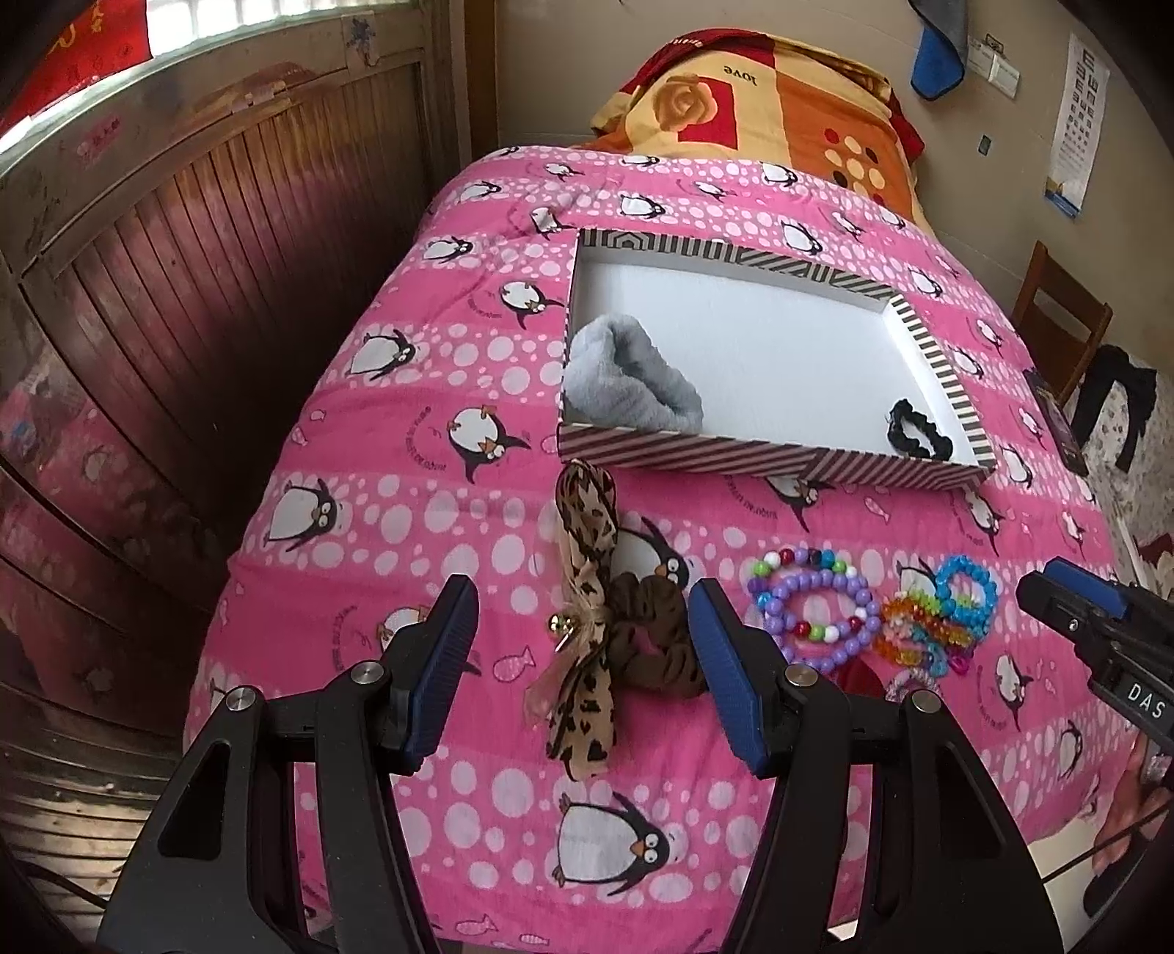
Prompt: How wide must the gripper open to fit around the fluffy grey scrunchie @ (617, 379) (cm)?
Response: 6.2 centimetres

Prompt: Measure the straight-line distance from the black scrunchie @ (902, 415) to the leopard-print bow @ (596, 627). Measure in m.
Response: 0.295 metres

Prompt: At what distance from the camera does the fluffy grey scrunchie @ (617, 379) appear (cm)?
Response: 21.2 centimetres

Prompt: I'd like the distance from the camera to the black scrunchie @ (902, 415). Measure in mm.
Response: 294 millimetres

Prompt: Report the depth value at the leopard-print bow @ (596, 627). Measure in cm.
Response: 19.3 centimetres

